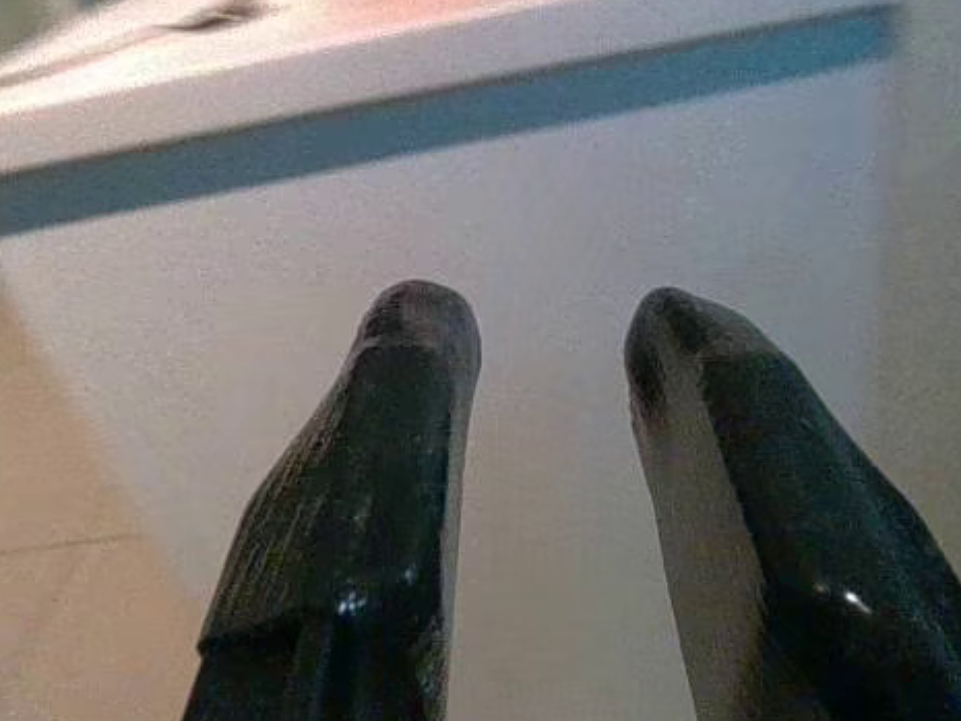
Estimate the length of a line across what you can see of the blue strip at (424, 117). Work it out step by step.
True size: about 2.8 cm
Edge pixels: (421, 98), (431, 148)
Apparent size = sqrt((431 - 421)^2 + (148 - 98)^2) = 51 px
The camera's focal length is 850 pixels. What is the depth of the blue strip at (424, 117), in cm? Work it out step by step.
Distance from the camera = focal length * true size / apparent size = 850 * 2.8 / 51 = 46.7 cm
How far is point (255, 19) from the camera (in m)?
0.524
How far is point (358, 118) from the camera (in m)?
0.446
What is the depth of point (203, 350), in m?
0.521
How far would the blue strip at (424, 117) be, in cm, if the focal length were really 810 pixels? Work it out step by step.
Distance from the camera = focal length * true size / apparent size = 810 * 2.8 / 51 = 44.5 cm
